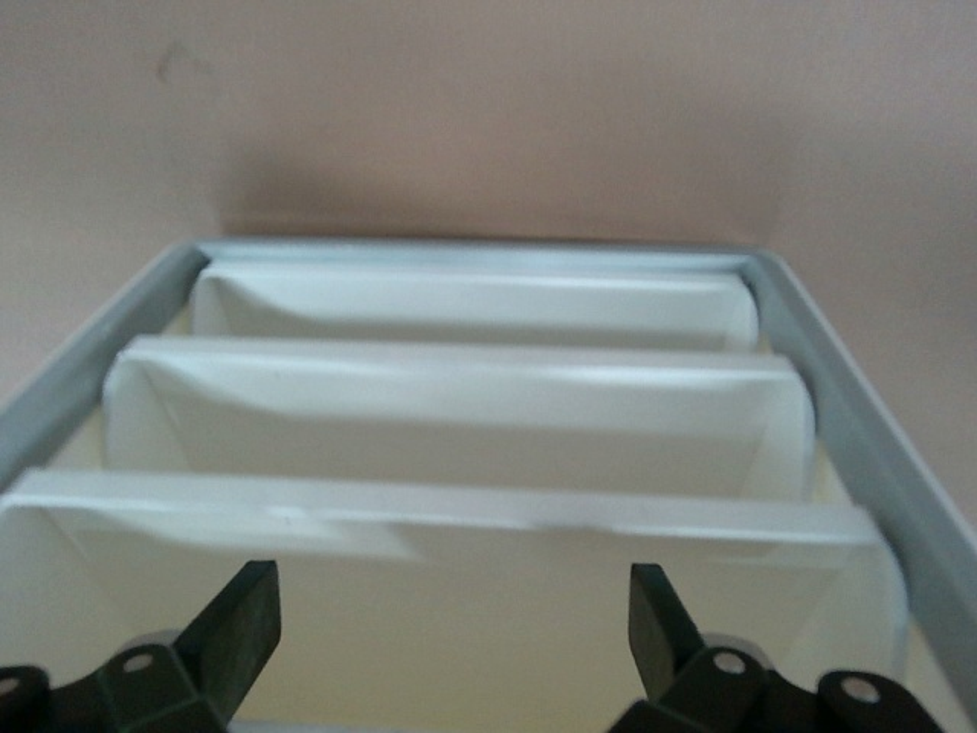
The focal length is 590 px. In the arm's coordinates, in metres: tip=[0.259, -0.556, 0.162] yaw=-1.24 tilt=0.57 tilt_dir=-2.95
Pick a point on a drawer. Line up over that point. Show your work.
Drawer: at (443, 512)
Where the gripper would land: (462, 550)
Gap right in the picture ≈ -0.004 m
Gap up in the picture ≈ 0.018 m
Picture right, in the arm's axes = (cos(yaw), sin(yaw)) = (cos(-1.24), sin(-1.24)) = (0.325, -0.946)
Picture up, in the arm's axes = (-sin(yaw), cos(yaw)) = (0.946, 0.325)
Move = gap right × picture right + gap up × picture up = -0.004 × (0.325, -0.946) + 0.018 × (0.946, 0.325) = (0.016, 0.010) m
Target = tip + move = (0.259, -0.556) + (0.016, 0.010) = (0.275, -0.546) m
Distance to move = √(0.016² + 0.010²) = 0.019 m
Lined up to begin with (within 0.02 m)? 0.019 < 0.02, so yes
